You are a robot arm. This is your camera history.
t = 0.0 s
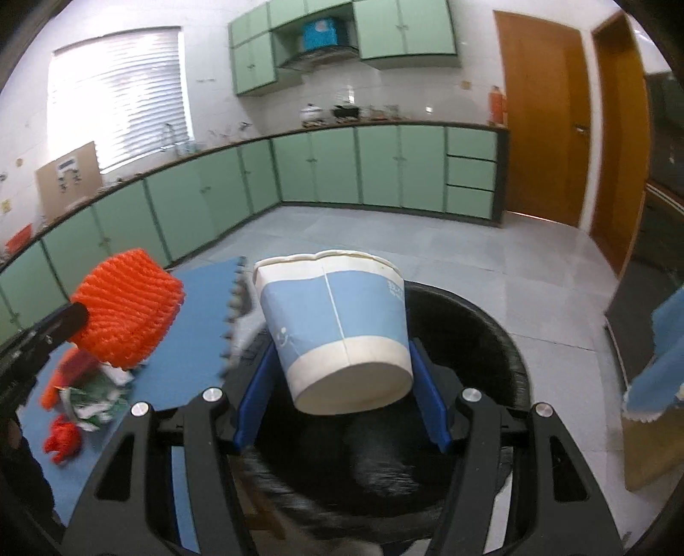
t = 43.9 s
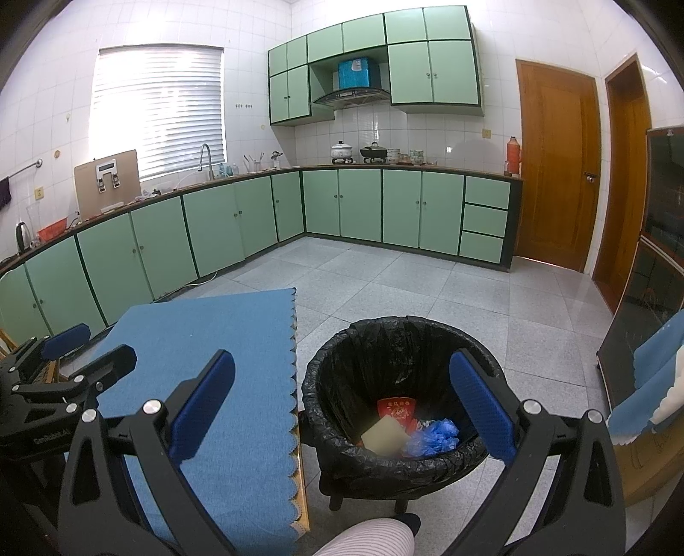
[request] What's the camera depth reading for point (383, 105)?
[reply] The camera sees point (383, 105) at a depth of 7.5 ft.
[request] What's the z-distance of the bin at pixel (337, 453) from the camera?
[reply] The photo places the bin at pixel (337, 453) at a depth of 0.9 ft.
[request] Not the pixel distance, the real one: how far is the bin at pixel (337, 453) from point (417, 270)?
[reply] The distance from the bin at pixel (337, 453) to point (417, 270) is 6.0 ft.
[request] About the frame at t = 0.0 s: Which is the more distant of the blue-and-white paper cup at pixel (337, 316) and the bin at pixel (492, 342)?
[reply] Of the blue-and-white paper cup at pixel (337, 316) and the bin at pixel (492, 342), the more remote from the camera is the bin.
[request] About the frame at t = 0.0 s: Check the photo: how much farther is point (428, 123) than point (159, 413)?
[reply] Along the optical axis, point (428, 123) lies beyond point (159, 413) by 4.9 ft.
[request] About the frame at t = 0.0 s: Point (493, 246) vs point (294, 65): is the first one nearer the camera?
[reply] Yes.
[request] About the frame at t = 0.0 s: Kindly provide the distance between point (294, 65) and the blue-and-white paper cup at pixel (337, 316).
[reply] The distance of point (294, 65) from the blue-and-white paper cup at pixel (337, 316) is about 9.0 ft.
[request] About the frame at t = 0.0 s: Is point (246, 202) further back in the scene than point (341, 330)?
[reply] Yes.
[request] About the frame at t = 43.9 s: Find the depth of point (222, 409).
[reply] Point (222, 409) sits 1.2 ft from the camera.
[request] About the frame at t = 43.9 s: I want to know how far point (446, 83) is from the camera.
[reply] The depth at point (446, 83) is 5.1 ft.
